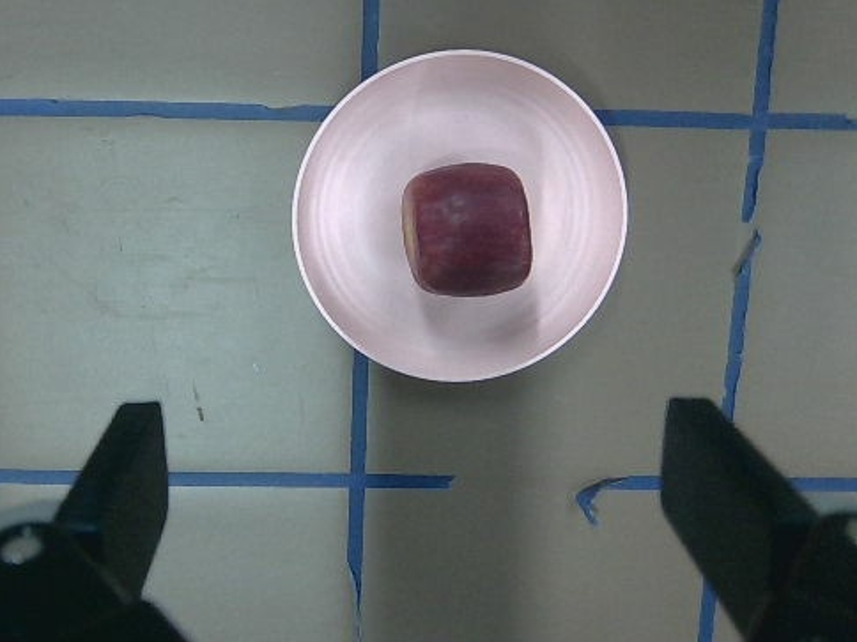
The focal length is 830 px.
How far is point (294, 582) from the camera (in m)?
0.547
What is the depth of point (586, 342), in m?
0.524
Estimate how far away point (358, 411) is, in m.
0.529
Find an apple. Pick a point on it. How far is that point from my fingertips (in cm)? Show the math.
Where the fingertips would meet: at (412, 421), depth ~ 15.9 cm
Apple: at (466, 221), depth ~ 42.8 cm
Ahead = object depth - fingertip depth = 42.8 - 15.9 = 26.9 cm
Right of the fingertips ~ 4.7 cm
Down from the fingertips ~ -3.8 cm
Total distance = sqrt(ahead**2 + right**2 + down**2) = sqrt(26.9**2 + 4.7**2 + (-3.8)**2) = 27.6 cm
